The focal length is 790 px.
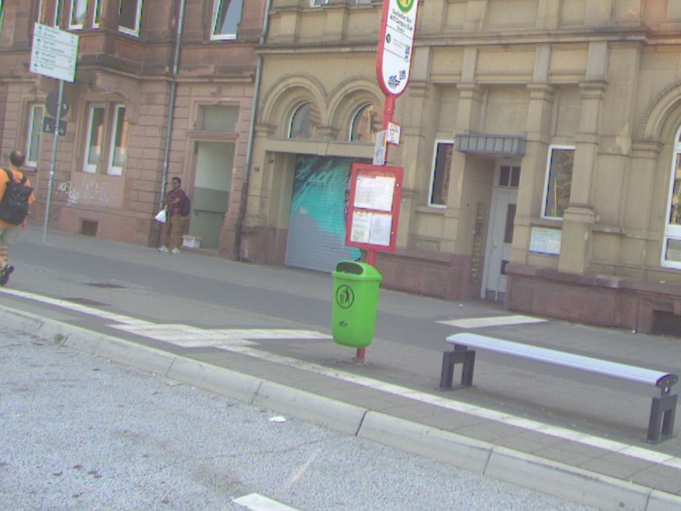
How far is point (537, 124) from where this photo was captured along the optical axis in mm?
13628

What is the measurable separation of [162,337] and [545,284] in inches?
302

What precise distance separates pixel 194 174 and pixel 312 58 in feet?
15.2

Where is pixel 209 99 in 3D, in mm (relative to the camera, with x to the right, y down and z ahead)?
(-3087, -3673, 20024)

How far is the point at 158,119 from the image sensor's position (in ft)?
68.4

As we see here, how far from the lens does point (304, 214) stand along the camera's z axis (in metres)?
18.9

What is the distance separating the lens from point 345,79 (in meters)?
17.1

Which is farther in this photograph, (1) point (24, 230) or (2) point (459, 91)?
(2) point (459, 91)

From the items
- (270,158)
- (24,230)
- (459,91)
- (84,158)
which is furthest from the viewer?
(84,158)

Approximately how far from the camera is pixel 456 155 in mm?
14730

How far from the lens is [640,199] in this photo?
41.5 ft

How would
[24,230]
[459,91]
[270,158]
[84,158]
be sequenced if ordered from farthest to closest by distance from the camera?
[84,158] > [270,158] > [459,91] > [24,230]

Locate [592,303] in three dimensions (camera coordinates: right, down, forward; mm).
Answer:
(4222, 771, 12704)

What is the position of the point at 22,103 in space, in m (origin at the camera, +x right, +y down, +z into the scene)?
(-9.36, -4.41, 25.67)

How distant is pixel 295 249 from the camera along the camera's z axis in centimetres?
1908

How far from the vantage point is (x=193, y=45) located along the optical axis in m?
20.4

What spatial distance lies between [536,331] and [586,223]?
2.37 meters

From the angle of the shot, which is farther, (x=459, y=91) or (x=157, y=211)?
(x=157, y=211)

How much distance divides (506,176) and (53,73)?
33.5 feet

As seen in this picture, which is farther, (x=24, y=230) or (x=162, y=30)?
(x=162, y=30)

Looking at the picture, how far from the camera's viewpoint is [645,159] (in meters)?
12.6

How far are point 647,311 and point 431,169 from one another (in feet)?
16.9

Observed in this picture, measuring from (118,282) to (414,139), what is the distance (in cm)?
588
